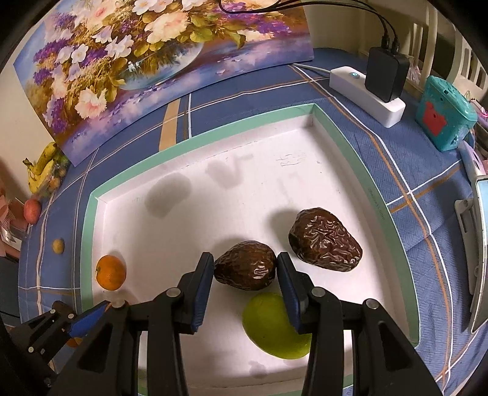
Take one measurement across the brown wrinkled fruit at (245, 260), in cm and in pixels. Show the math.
Actual size ~ 3.3 cm
Edges: (243, 290), (247, 240)
Size in pixels = sqrt((247 - 243)**2 + (290 - 240)**2) = 50 px
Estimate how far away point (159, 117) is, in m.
0.267
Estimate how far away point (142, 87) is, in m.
0.247
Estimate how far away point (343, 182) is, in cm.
14.7
